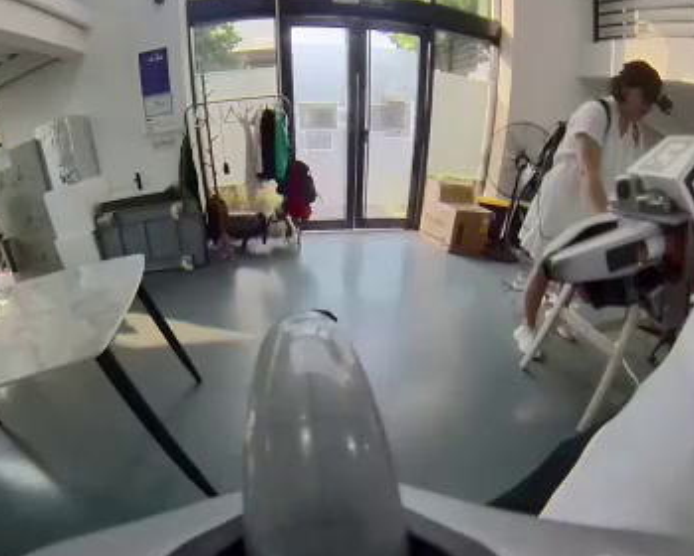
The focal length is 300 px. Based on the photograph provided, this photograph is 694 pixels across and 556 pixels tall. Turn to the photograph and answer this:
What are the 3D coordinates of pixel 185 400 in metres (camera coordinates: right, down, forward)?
(-0.720, 0.528, 1.135)

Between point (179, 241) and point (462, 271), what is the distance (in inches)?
103.71

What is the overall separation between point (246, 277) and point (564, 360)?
2.296 m

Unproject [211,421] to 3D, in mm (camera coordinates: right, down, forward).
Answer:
(-560, 585, 1057)

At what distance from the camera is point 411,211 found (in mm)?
3645

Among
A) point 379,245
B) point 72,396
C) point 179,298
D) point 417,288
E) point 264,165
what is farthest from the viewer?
point 379,245

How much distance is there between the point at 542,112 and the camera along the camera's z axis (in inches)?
130.03

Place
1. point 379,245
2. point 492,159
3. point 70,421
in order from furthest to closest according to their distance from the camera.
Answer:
point 492,159, point 379,245, point 70,421

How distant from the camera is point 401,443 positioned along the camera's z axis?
1.086 meters

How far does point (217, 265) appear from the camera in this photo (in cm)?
235.0

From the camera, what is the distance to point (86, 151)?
228.1cm

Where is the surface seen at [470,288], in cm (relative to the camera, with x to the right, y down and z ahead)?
(101.9, 6.9, 241.9)

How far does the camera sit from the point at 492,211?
3.438 metres

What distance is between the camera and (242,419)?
1.095m

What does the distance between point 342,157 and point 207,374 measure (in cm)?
284.6

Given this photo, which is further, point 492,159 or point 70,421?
point 492,159

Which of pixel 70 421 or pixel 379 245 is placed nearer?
pixel 70 421

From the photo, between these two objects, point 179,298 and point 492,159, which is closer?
point 179,298

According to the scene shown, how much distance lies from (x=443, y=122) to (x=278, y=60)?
1.943 metres

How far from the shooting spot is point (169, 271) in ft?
7.249

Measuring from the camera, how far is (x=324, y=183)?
3471 mm

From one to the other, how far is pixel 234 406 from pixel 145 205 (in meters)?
2.218

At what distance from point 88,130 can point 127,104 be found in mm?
489
